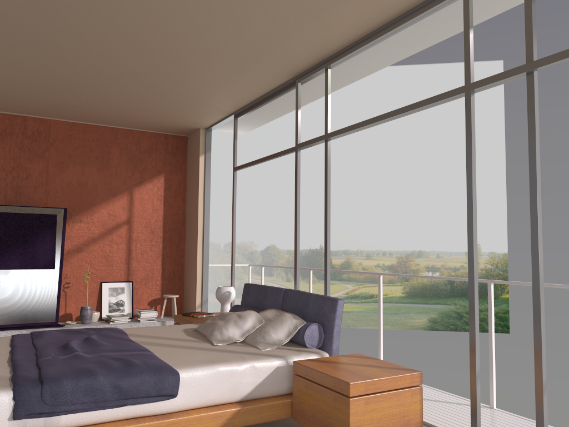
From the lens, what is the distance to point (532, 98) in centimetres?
292

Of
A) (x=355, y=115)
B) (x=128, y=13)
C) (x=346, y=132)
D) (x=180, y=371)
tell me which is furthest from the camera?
(x=355, y=115)

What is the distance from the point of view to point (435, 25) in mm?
4049

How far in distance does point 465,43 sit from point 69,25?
3.14 m

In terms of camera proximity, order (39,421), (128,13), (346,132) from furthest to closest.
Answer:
(346,132) → (128,13) → (39,421)

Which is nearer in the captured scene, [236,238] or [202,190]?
[202,190]

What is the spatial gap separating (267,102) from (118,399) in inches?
158

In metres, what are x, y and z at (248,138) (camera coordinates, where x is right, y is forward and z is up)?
(-1.82, 25.05, 3.80)

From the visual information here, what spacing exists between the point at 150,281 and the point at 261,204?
56.3ft

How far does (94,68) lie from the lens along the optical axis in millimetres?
5076

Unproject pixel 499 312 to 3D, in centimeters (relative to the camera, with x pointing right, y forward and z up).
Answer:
(977, 2241, -449)

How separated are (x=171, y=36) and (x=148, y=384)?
115 inches

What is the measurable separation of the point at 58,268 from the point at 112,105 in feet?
7.47

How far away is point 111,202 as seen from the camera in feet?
24.2

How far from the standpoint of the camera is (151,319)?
23.1 feet

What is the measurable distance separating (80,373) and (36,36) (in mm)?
3080

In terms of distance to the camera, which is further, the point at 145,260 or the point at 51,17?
the point at 145,260

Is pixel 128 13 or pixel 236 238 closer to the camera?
pixel 128 13

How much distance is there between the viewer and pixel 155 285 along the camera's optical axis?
7629 mm

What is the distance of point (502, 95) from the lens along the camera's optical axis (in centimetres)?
2311

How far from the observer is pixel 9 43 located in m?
4.48

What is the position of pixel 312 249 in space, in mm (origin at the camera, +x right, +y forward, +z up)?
(1344, 24087, -1752)

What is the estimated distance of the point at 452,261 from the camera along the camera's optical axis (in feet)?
75.2
